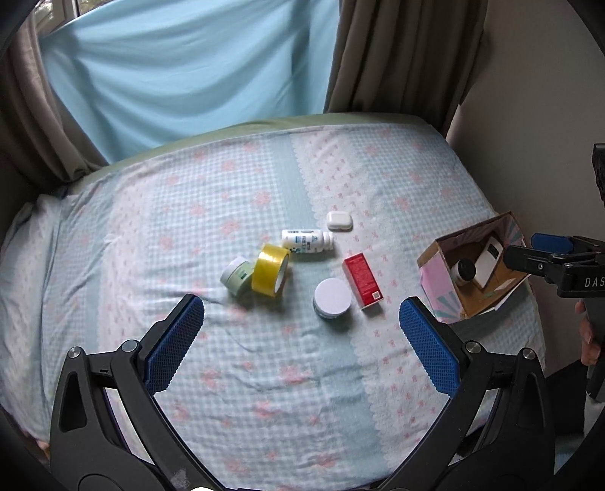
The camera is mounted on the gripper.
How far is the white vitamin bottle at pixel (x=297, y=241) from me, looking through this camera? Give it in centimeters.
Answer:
46.6 centimeters
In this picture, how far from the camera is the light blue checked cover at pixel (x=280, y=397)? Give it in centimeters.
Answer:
34.5 centimeters
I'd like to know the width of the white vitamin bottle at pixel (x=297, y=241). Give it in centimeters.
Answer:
4.8 centimeters
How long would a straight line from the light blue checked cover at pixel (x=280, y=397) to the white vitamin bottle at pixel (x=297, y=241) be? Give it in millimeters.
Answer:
312 millimeters
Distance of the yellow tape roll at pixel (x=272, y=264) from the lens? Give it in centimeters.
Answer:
39.3 centimeters
